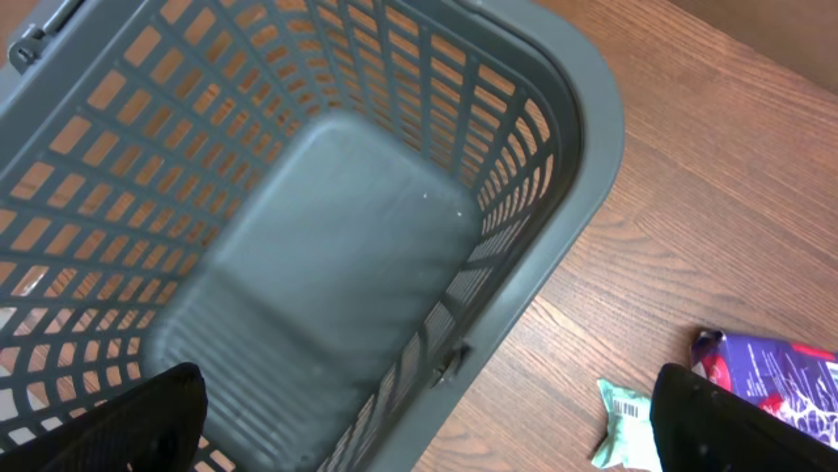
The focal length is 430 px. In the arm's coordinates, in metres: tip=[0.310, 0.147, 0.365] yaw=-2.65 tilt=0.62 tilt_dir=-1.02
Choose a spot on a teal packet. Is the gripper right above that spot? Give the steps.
Teal packet: at (626, 447)
Where the gripper would land: (432, 324)
Gap right in the picture: about 0.195 m
Gap up in the picture: about -0.119 m
Picture right, in the arm's axes = (cos(yaw), sin(yaw)) = (cos(-2.65), sin(-2.65)) = (-0.882, -0.472)
Picture up, in the arm's axes = (-sin(yaw), cos(yaw)) = (0.472, -0.882)
Move = gap right * picture right + gap up * picture up = 0.195 * (-0.882, -0.472) + (-0.119) * (0.472, -0.882) = (-0.228, 0.013) m
New position = tip + move = (0.310, 0.147) + (-0.228, 0.013) = (0.082, 0.160) m
Distance to move = sqrt((-0.228)^2 + 0.013^2) = 0.228 m
Lined up (within 0.02 m)? 0.228 >= 0.02, so no
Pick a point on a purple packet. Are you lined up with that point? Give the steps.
Purple packet: at (778, 373)
Where the gripper would land: (432, 324)
Gap right in the picture: about 0.313 m
Gap up in the picture: about -0.038 m
Picture right, in the arm's axes = (cos(yaw), sin(yaw)) = (cos(-2.65), sin(-2.65)) = (-0.882, -0.472)
Picture up, in the arm's axes = (-sin(yaw), cos(yaw)) = (0.472, -0.882)
Move = gap right * picture right + gap up * picture up = 0.313 * (-0.882, -0.472) + (-0.038) * (0.472, -0.882) = (-0.294, -0.114) m
New position = tip + move = (0.310, 0.147) + (-0.294, -0.114) = (0.016, 0.033) m
Distance to move = sqrt((-0.294)^2 + (-0.114)^2) = 0.315 m
Lined up (within 0.02 m)? 0.315 >= 0.02, so no
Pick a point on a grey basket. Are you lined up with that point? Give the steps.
Grey basket: at (164, 98)
Where the gripper would land: (432, 324)
Gap right in the picture: about -0.191 m
Gap up in the picture: about 0.162 m
Picture right, in the arm's axes = (cos(yaw), sin(yaw)) = (cos(-2.65), sin(-2.65)) = (-0.882, -0.472)
Picture up, in the arm's axes = (-sin(yaw), cos(yaw)) = (0.472, -0.882)
Move = gap right * picture right + gap up * picture up = -0.191 * (-0.882, -0.472) + 0.162 * (0.472, -0.882) = (0.245, -0.053) m
New position = tip + move = (0.310, 0.147) + (0.245, -0.053) = (0.555, 0.094) m
Distance to move = sqrt(0.245^2 + (-0.053)^2) = 0.251 m
Lined up (within 0.02 m)? 0.251 >= 0.02, so no
